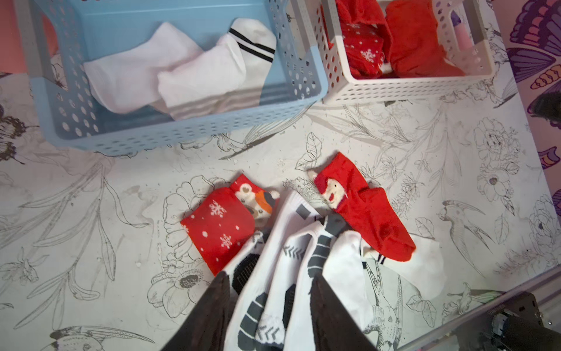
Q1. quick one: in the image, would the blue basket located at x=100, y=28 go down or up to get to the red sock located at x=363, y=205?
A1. down

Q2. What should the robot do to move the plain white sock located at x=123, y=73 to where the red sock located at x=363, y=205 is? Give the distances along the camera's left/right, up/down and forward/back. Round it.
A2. right by 34 centimeters, down by 17 centimeters, forward by 7 centimeters

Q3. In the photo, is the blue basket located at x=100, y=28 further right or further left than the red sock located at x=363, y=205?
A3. left

